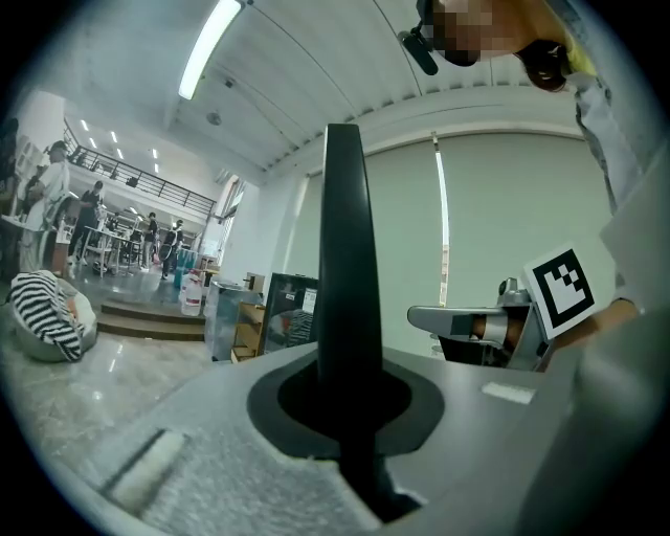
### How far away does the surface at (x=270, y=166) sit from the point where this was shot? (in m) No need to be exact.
2.44

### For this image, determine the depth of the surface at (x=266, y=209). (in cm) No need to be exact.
227

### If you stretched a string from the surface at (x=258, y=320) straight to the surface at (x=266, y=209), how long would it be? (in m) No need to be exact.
1.83

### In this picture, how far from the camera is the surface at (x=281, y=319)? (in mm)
734

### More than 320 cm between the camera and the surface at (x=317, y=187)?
No

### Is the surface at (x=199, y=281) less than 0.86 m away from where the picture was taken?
No

